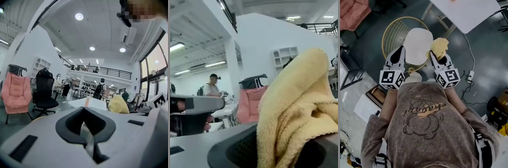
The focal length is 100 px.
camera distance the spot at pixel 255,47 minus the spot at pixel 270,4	-1.48 meters
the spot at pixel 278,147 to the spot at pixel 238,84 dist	2.65 meters
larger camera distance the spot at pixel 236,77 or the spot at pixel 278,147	The spot at pixel 236,77
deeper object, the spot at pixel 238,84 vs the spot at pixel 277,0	The spot at pixel 277,0
